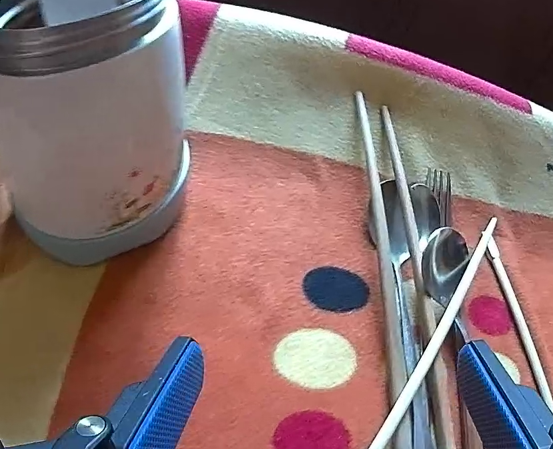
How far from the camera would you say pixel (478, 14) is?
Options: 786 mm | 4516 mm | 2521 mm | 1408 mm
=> 786 mm
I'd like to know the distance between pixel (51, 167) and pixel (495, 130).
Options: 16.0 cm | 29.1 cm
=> 29.1 cm
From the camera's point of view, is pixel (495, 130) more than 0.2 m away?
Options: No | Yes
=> Yes
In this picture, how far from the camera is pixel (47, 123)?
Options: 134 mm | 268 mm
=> 134 mm
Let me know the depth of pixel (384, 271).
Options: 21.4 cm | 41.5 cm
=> 21.4 cm
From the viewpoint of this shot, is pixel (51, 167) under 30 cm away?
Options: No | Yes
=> Yes
